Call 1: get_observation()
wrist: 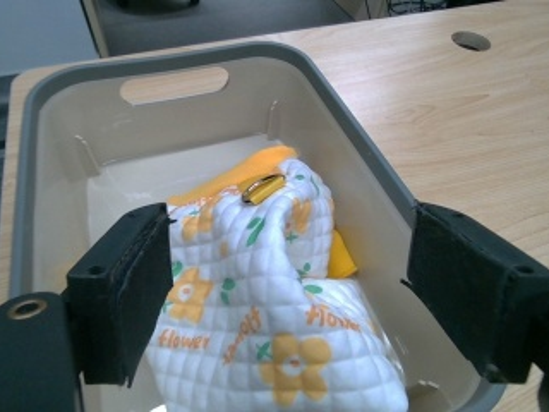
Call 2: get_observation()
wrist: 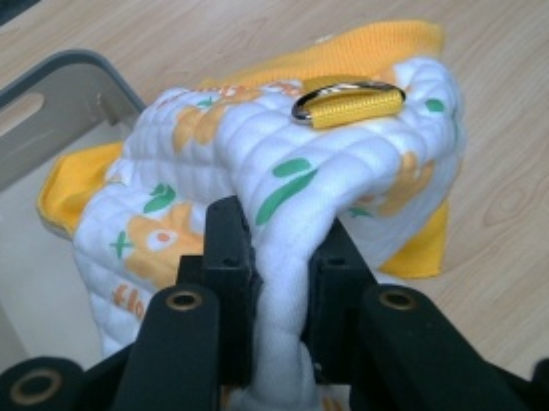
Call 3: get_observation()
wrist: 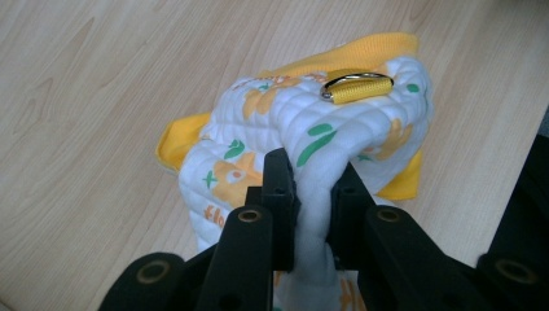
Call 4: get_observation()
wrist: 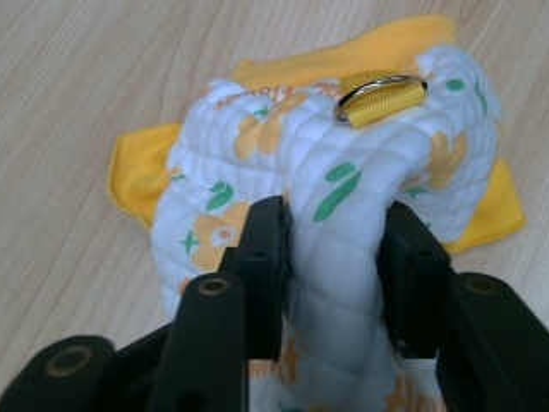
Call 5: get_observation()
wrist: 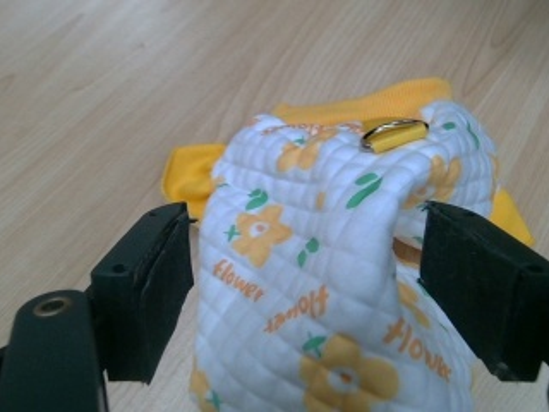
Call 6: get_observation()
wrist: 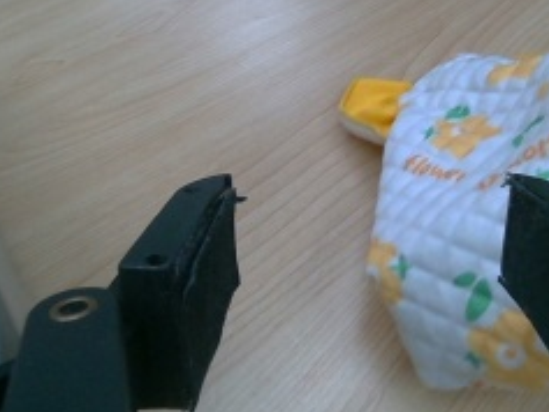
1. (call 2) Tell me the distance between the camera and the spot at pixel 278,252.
8.3 cm
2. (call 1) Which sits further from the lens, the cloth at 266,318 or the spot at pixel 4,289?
the spot at pixel 4,289
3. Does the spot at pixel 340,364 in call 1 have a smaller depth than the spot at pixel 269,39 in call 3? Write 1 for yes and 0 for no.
1
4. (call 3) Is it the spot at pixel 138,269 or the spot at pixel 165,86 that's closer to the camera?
the spot at pixel 138,269
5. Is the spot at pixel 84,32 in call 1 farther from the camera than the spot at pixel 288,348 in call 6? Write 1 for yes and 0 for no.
1
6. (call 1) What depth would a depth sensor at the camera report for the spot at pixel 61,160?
24.8 cm
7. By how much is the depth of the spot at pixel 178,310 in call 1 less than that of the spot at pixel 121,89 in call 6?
11.3 cm
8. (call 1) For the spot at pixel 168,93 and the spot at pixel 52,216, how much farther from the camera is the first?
10.2 cm
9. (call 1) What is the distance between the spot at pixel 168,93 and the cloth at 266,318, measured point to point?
22.8 cm
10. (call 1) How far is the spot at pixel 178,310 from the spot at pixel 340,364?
8.8 cm
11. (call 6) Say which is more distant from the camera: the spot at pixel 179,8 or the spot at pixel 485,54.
the spot at pixel 179,8
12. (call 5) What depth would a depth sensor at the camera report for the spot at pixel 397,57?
25.7 cm
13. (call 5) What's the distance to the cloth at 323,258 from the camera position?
11.6 cm
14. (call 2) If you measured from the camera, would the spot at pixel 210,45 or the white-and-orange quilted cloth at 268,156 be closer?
the white-and-orange quilted cloth at 268,156
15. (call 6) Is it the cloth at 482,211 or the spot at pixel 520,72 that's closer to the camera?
the cloth at 482,211
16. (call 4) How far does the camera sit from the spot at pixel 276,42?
19.3 cm
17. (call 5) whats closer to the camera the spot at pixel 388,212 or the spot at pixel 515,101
the spot at pixel 388,212
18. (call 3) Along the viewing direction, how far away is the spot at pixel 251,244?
6.2 cm
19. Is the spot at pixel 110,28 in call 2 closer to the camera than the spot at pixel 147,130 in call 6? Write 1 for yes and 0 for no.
0
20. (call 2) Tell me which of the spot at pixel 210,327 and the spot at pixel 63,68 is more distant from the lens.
the spot at pixel 63,68
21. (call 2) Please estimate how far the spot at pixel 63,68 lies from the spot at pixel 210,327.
31.9 cm
